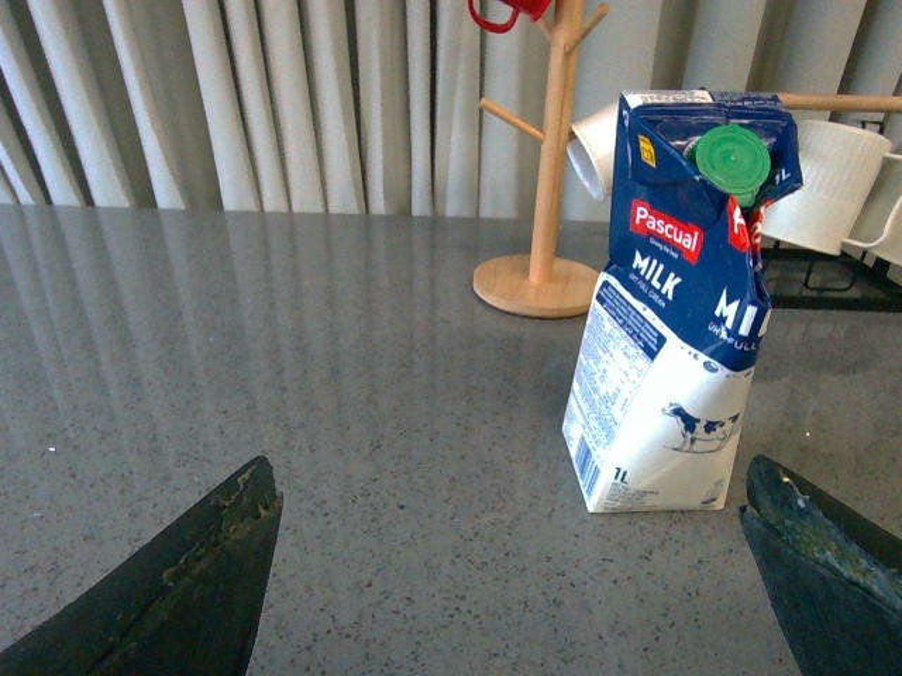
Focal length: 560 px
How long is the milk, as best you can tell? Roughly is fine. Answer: 8 inches
